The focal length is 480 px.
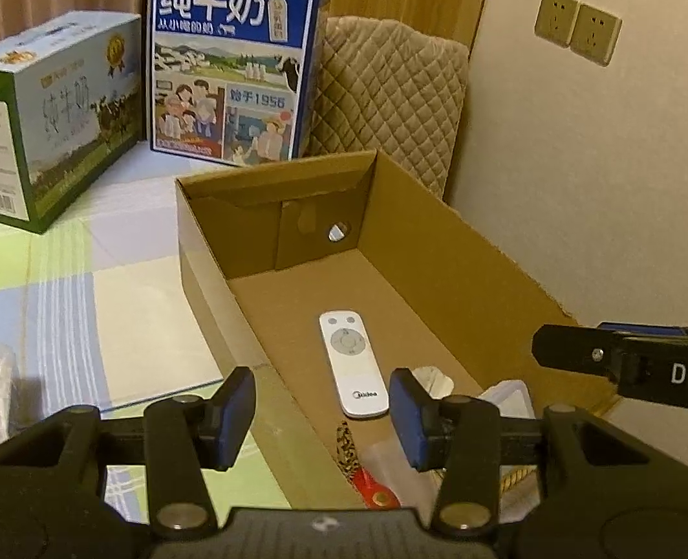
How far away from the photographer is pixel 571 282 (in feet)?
2.802

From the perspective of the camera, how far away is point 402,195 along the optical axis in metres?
0.472

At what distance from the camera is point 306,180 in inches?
18.01

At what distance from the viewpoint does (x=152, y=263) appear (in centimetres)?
49.4

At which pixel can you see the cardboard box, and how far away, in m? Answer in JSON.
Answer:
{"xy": [473, 263], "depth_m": 0.412}

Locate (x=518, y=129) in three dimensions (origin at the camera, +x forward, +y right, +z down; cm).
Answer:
(87.4, 34.5, -29.2)

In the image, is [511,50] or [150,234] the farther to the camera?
[511,50]

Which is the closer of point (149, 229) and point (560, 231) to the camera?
point (149, 229)

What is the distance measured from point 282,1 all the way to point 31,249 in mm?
416

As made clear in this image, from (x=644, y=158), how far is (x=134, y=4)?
1366 millimetres

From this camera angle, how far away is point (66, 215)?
0.525 metres

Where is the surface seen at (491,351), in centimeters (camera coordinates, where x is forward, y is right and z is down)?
(41.7, 13.2, 6.5)

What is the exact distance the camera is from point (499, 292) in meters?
0.391

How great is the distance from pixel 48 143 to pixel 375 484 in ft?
1.588

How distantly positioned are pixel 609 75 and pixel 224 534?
0.858m

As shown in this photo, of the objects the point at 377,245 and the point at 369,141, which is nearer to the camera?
the point at 377,245

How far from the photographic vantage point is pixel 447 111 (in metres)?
0.874

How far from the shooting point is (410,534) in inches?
2.32
